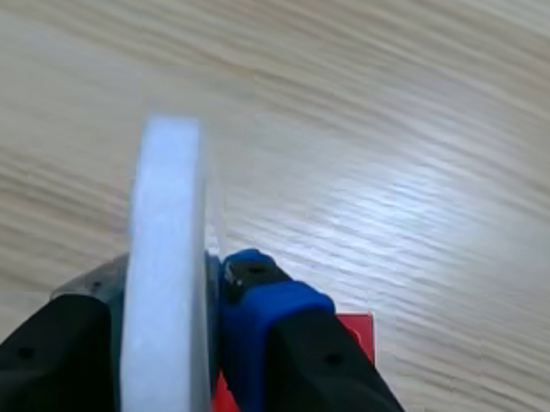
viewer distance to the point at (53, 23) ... 0.249 m
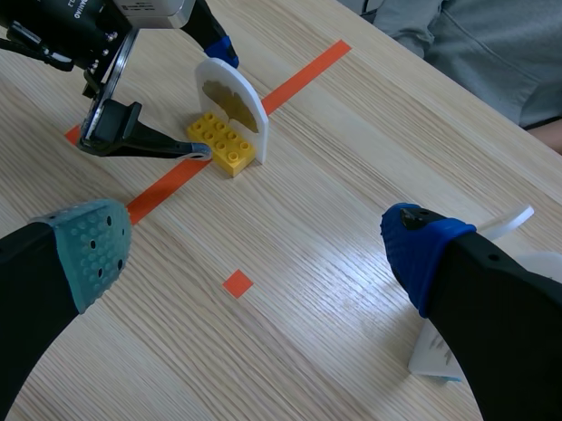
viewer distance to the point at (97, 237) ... 0.100 m
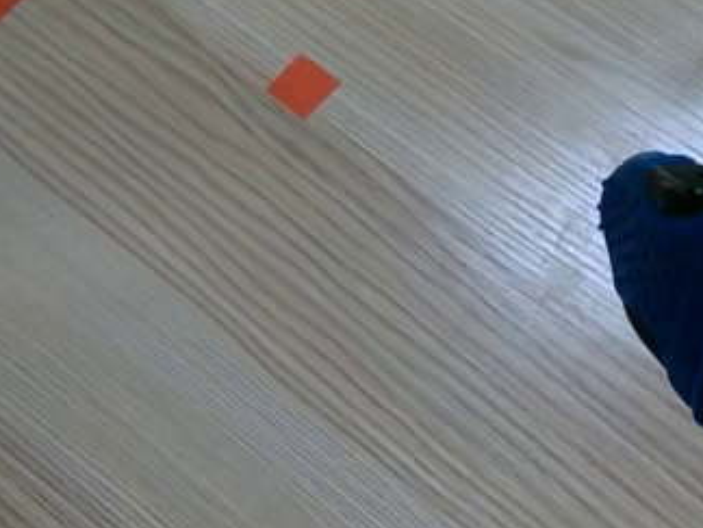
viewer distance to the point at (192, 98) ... 0.310 m
